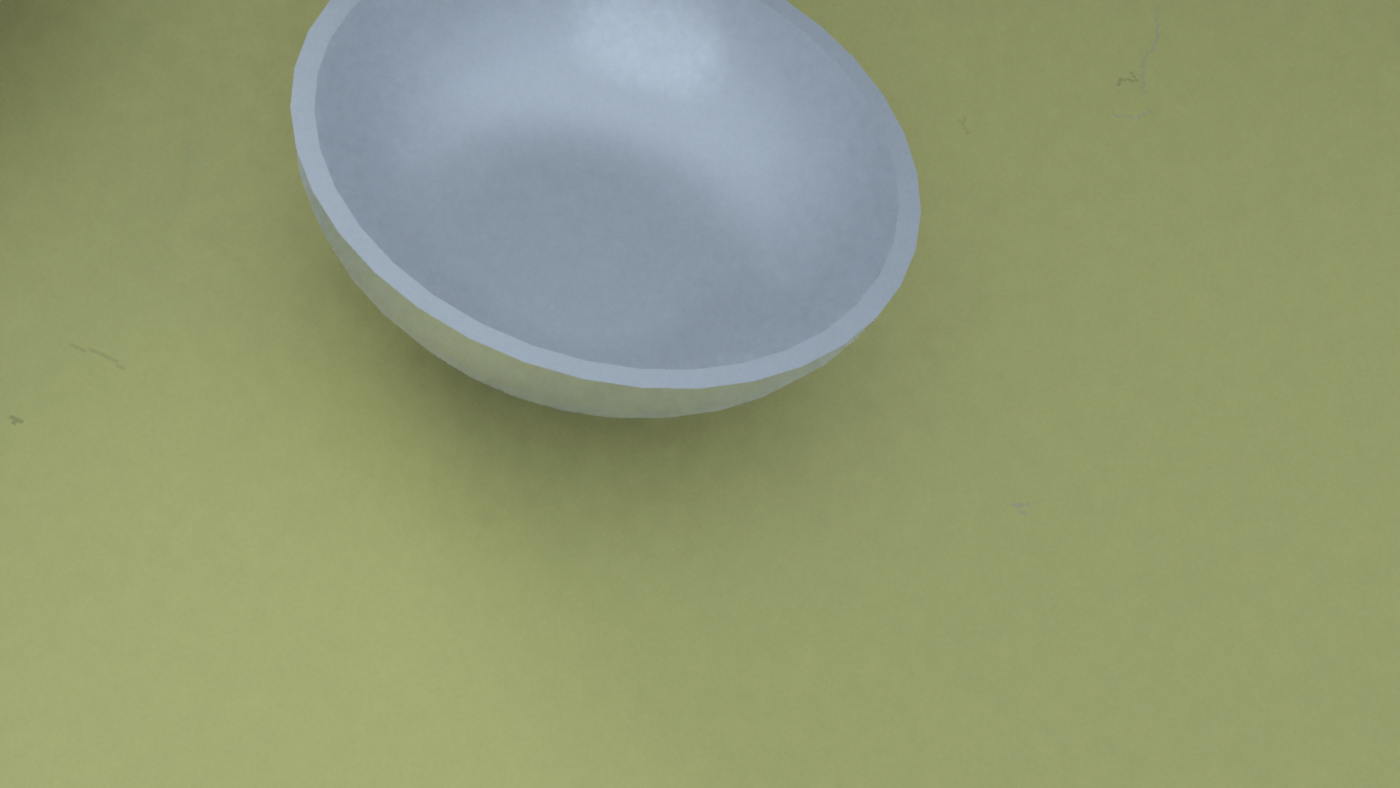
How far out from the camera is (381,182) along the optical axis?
0.384m

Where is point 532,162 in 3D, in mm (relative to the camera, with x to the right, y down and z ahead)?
(-23, -32, 397)

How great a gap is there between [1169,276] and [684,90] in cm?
7.7

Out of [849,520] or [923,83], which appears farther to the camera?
[923,83]

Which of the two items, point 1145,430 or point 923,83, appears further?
point 923,83

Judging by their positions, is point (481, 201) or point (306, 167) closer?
point (306, 167)

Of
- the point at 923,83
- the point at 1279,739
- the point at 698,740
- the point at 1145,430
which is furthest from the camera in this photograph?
the point at 923,83

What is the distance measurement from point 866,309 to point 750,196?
0.041m

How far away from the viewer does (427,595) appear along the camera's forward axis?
0.350 metres

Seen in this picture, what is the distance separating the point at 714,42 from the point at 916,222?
4.5 cm

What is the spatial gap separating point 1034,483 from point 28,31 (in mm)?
150

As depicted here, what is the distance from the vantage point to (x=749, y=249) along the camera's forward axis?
0.395 metres

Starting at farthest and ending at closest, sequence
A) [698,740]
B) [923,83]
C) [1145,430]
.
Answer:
[923,83] → [1145,430] → [698,740]

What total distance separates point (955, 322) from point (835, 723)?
0.074 meters

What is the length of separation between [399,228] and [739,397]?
0.183 feet

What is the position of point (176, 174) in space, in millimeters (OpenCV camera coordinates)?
(-70, -29, 385)

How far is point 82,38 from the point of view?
397mm

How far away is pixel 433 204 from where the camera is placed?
387 mm

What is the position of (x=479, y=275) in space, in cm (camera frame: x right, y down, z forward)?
(-2.9, -1.6, 38.1)

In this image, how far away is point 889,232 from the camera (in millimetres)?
378

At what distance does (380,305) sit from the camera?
1.165 ft

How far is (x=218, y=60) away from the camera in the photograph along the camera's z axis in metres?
0.401

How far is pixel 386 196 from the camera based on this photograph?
383mm
